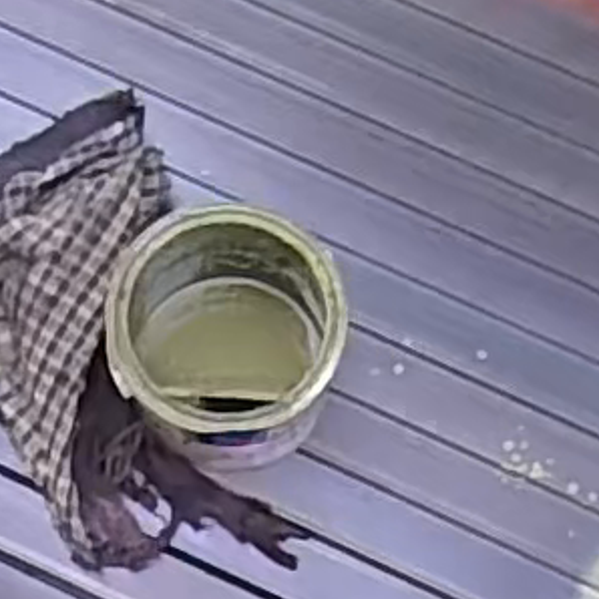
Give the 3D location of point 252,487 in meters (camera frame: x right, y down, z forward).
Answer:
(-0.039, 0.156, 1.001)

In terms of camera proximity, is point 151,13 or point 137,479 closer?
point 137,479

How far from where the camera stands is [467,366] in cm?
104.6

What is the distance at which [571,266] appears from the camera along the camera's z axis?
3.630ft

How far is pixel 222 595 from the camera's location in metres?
0.994

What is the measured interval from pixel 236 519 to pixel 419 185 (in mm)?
367

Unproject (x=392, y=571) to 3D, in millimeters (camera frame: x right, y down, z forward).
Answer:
(78, 227, 1007)

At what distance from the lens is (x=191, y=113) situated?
1.124 meters

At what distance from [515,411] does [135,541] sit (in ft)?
1.111

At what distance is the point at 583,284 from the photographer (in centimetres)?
109.6

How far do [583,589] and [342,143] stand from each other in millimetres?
462

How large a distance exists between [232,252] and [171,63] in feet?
0.870

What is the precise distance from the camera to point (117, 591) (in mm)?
997

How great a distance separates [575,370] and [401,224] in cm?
21.2

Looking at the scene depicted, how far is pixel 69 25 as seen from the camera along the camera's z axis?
3.687 ft

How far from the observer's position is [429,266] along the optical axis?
1.100 m

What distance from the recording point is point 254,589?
99.4 cm

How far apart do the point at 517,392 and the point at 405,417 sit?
0.098 metres

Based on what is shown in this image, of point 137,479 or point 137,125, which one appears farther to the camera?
point 137,125

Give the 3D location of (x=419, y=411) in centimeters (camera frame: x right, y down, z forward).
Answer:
(10.2, 9.5, 104.2)

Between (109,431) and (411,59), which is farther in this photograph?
(411,59)
